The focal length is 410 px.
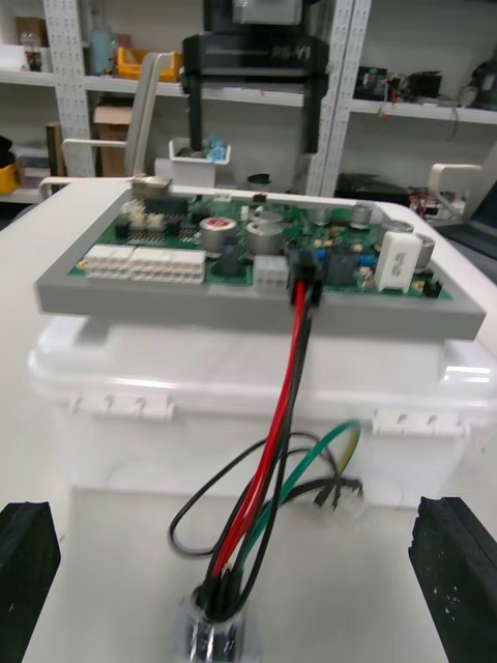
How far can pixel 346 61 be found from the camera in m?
2.163

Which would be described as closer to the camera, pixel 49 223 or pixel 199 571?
pixel 199 571

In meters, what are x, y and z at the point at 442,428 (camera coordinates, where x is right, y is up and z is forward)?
(0.096, -0.048, 0.197)

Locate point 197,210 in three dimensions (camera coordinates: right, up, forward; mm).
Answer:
(-30, 74, 252)

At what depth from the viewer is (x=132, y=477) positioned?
0.242m

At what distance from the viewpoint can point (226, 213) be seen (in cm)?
27.2

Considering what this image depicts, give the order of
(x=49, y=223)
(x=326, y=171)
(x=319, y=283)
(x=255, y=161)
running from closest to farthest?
(x=319, y=283)
(x=49, y=223)
(x=326, y=171)
(x=255, y=161)

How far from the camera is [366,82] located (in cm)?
222.5

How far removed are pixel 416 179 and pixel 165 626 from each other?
310.4cm

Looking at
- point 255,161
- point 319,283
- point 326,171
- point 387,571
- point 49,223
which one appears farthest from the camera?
point 255,161

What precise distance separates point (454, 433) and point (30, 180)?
2936 millimetres

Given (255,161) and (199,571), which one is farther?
(255,161)

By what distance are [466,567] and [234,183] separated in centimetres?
287.7

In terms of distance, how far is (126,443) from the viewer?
0.223 meters

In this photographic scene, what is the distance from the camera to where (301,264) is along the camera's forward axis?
17.0 cm

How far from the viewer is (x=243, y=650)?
0.602 ft

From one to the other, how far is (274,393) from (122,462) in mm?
105

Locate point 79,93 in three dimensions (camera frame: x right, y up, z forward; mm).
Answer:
(-913, 1303, 2214)

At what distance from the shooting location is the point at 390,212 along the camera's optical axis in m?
0.827

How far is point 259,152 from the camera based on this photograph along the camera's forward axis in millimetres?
2741

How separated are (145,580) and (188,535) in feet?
0.104

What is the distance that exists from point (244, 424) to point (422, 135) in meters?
2.989

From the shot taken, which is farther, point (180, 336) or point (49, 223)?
point (49, 223)
